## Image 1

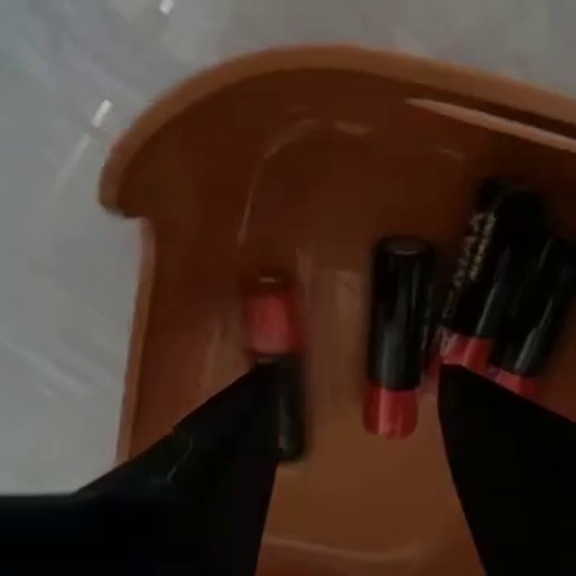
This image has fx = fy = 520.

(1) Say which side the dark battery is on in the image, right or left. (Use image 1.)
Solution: right
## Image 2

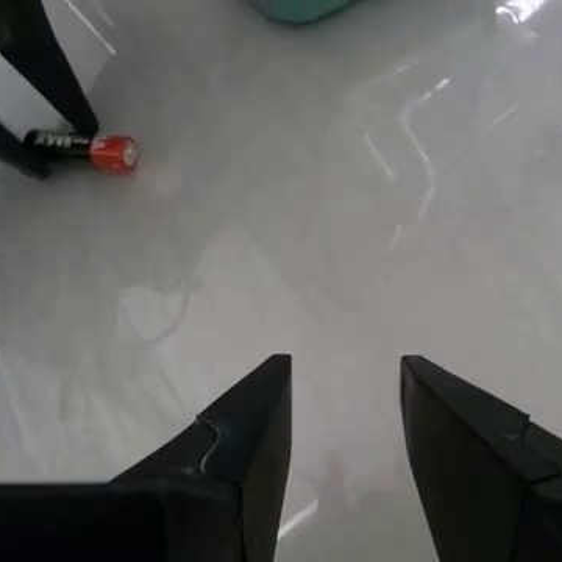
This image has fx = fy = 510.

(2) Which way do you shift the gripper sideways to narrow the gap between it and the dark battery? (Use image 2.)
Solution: left
